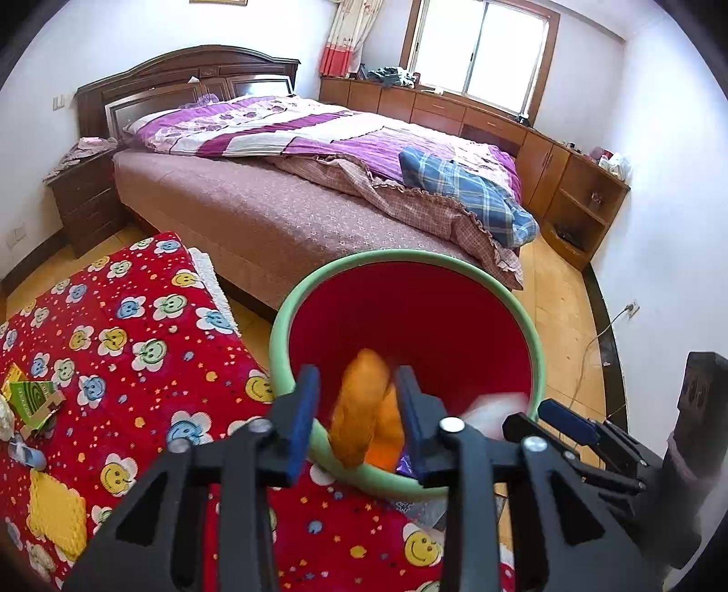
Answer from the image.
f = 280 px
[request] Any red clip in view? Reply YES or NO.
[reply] NO.
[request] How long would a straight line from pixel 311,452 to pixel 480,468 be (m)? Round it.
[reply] 0.12 m.
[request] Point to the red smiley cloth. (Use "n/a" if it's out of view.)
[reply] 137,319
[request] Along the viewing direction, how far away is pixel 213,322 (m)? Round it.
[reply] 0.23 m.
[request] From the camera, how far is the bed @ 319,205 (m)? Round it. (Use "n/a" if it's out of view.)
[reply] 0.64 m.
